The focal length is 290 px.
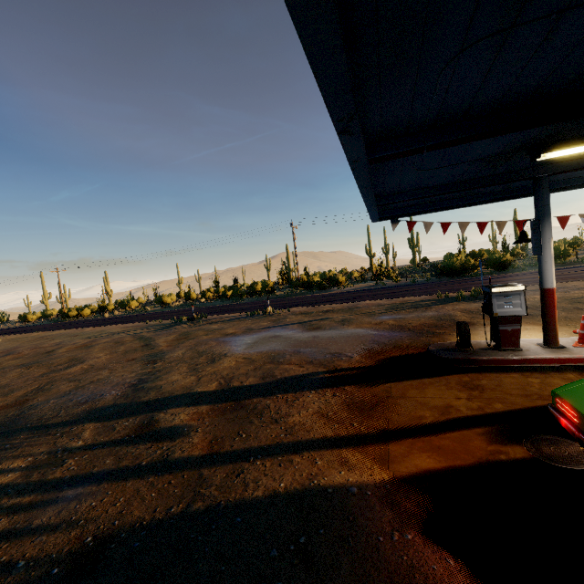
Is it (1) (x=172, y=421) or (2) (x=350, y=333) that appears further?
(2) (x=350, y=333)

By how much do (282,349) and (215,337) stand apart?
527 centimetres

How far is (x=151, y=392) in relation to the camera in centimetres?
759

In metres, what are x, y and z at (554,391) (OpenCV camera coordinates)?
(3.10, 1.17, 3.46)

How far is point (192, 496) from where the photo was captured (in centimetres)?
371

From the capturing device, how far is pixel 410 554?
103 inches

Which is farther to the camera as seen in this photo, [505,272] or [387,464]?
[505,272]

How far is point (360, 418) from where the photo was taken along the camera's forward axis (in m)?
5.10

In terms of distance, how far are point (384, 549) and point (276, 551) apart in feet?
3.32

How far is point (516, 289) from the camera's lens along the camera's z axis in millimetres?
6598

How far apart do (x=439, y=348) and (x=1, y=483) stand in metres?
9.05

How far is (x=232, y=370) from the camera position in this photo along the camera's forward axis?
8.62 metres

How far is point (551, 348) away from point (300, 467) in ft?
21.3

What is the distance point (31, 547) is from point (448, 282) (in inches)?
980

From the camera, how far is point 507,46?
247 cm

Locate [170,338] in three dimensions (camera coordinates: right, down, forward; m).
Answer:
(-6.57, 2.49, 15.76)

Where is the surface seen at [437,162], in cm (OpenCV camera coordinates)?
(267, -237, 536)

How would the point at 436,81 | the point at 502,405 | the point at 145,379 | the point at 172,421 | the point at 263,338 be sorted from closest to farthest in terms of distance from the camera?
the point at 436,81 → the point at 502,405 → the point at 172,421 → the point at 145,379 → the point at 263,338

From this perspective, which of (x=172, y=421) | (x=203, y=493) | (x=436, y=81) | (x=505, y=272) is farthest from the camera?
(x=505, y=272)

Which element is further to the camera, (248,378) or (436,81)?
(248,378)

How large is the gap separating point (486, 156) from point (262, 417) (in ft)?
20.8

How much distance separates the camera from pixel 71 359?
1365cm

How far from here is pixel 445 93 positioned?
3076 mm
